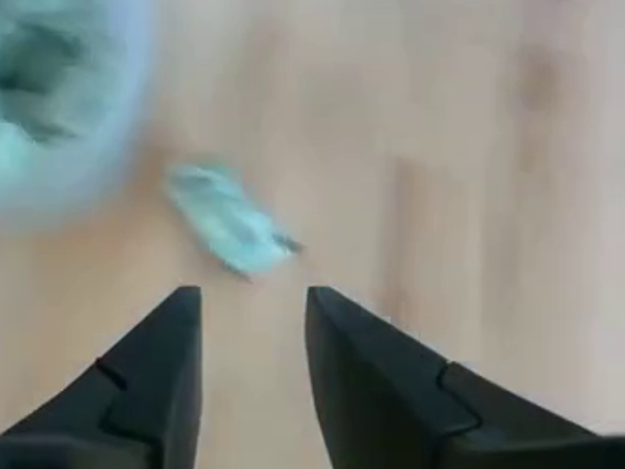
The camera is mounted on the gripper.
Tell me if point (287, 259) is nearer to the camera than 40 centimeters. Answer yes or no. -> Yes
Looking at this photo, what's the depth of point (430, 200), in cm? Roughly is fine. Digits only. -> 26
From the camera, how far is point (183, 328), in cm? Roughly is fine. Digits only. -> 9
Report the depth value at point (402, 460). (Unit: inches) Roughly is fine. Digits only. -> 3
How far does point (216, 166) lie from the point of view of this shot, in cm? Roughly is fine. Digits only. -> 24
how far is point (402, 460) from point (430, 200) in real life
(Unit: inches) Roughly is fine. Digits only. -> 8
